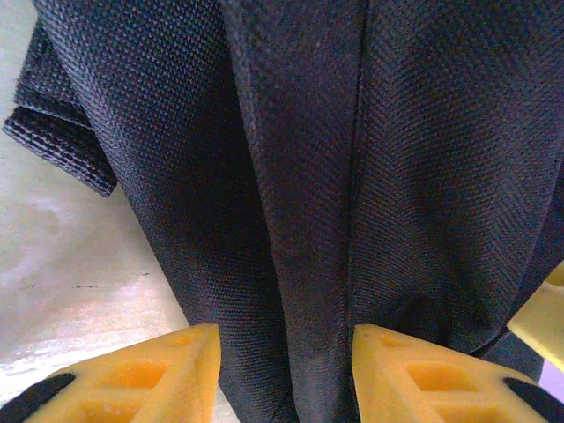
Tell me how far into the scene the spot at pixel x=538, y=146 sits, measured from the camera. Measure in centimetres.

The camera is 7.7 centimetres from the spot at pixel x=538, y=146.

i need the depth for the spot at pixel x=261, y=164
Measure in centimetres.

I'd say 7.0 centimetres.

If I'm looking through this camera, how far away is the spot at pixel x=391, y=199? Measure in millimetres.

The depth is 89 millimetres.

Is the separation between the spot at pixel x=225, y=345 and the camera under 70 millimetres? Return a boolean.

false

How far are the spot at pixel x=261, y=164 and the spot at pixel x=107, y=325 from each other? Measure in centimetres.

Estimated: 7.5 centimetres.

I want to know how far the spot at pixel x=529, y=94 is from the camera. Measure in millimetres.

Looks like 70 millimetres.

